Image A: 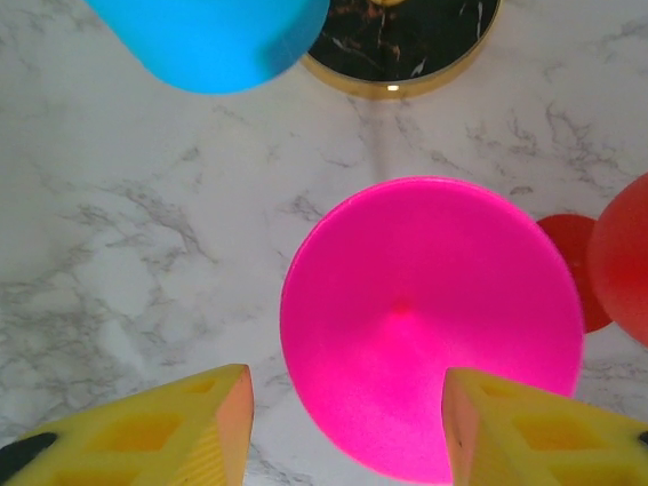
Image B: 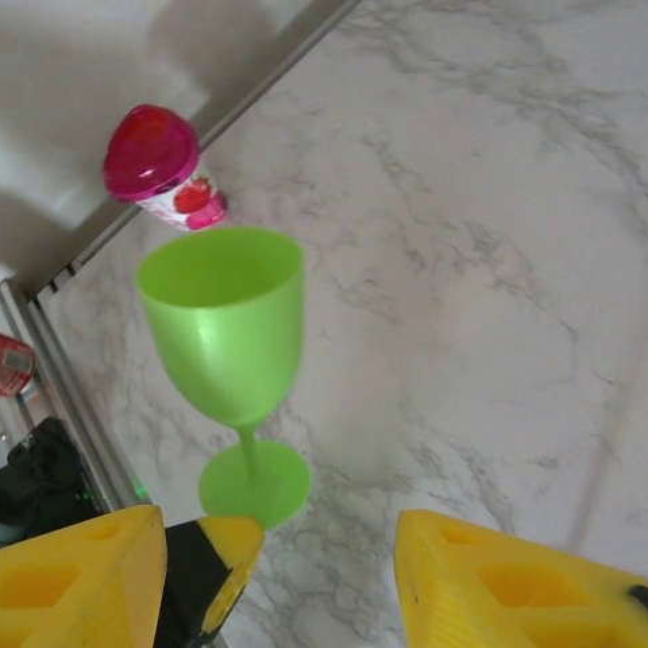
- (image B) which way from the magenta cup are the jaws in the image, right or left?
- right
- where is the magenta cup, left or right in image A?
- right
